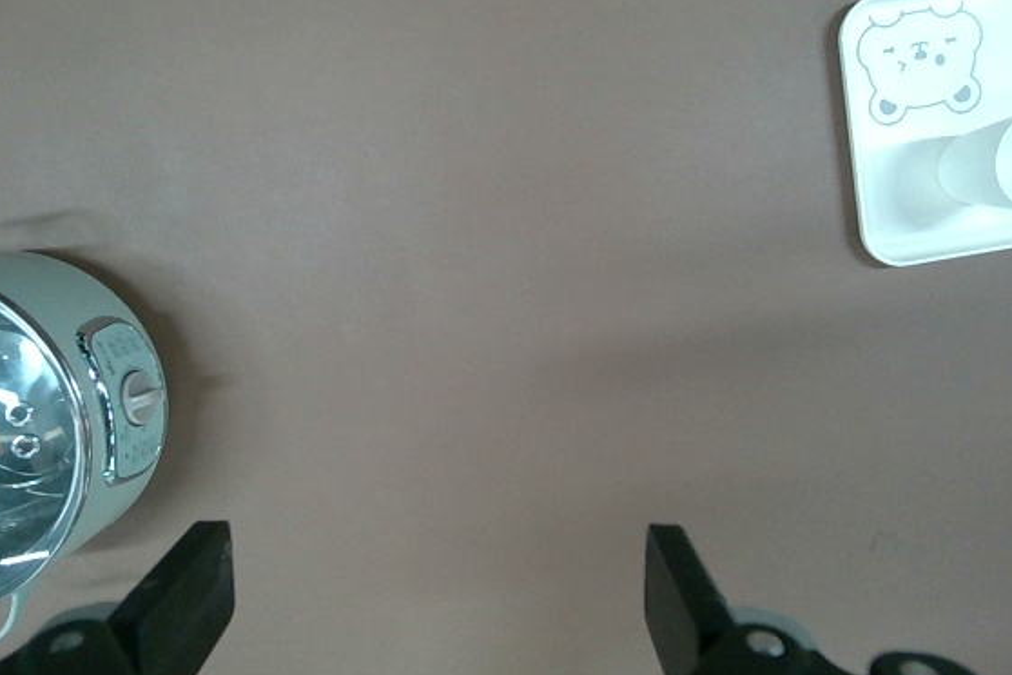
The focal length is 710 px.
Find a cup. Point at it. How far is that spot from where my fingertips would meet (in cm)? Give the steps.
Where the fingertips would meet: pixel (438, 562), depth ≈ 16.4 cm
Cup: pixel (1007, 166), depth ≈ 49.5 cm
Forward = object depth - fingertip depth = 49.5 - 16.4 = 33.1 cm
Right of the fingertips ≈ 38.3 cm
Down from the fingertips ≈ -15.5 cm
Total distance = sqrt(forward^2 + right^2 + down^2) = sqrt(33.1^2 + 38.3^2 + (-15.5)^2) = 52.9 cm
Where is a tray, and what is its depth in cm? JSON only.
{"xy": [914, 225], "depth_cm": 58.4}
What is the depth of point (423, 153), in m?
0.580
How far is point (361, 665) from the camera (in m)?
0.625
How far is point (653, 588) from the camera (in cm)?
14.0
